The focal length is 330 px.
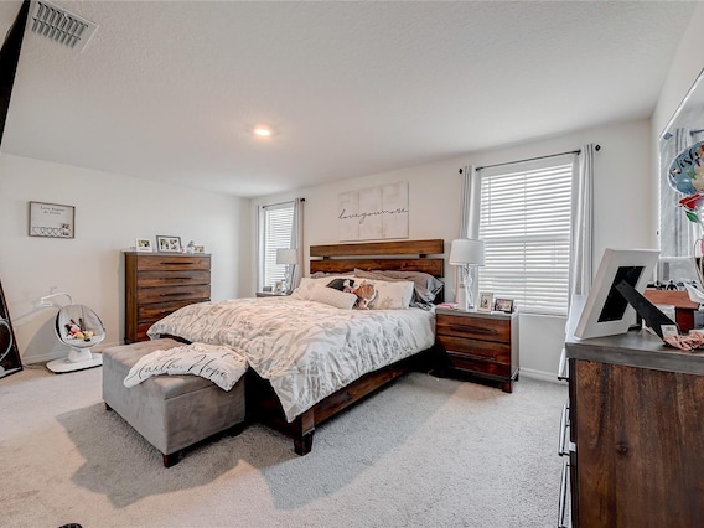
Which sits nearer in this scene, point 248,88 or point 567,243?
point 248,88

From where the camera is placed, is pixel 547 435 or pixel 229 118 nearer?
pixel 547 435

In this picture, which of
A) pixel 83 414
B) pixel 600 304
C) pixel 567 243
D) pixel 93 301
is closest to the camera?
pixel 600 304

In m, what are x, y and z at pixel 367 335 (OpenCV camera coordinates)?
(0.12, 0.54, 2.53)

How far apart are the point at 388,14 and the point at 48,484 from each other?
299 centimetres

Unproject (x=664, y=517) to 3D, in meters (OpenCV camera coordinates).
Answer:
(0.76, 0.62, 0.82)

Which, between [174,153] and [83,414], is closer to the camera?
[83,414]

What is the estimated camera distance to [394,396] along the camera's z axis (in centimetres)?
292

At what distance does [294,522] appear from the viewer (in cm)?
150

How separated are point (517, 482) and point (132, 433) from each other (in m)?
2.41

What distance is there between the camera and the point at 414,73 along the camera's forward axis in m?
2.19

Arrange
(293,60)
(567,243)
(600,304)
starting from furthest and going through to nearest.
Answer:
1. (567,243)
2. (293,60)
3. (600,304)

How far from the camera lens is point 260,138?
10.7 ft

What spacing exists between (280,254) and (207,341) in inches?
102

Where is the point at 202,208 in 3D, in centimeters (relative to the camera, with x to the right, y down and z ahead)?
(-247, -91, 548)

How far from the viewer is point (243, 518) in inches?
59.7

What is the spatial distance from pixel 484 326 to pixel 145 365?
2709 mm

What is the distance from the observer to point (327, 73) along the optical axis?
2178 mm

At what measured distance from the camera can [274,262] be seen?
5.92 meters

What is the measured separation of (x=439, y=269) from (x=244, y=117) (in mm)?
2576

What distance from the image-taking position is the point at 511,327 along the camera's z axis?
299 centimetres

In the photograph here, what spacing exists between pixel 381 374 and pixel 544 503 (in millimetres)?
1387

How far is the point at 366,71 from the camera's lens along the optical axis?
7.08 ft
